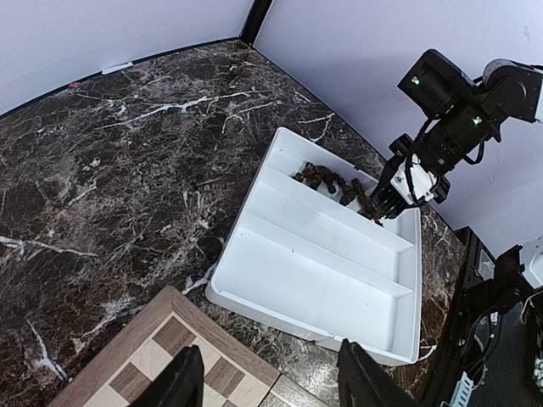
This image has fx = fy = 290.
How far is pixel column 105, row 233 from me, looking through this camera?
29.0 centimetres
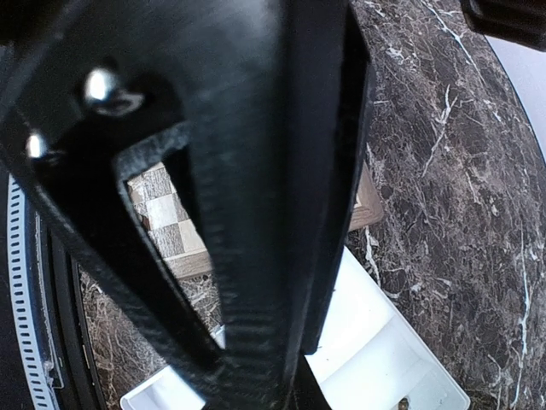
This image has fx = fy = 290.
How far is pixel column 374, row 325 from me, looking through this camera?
27.8 centimetres
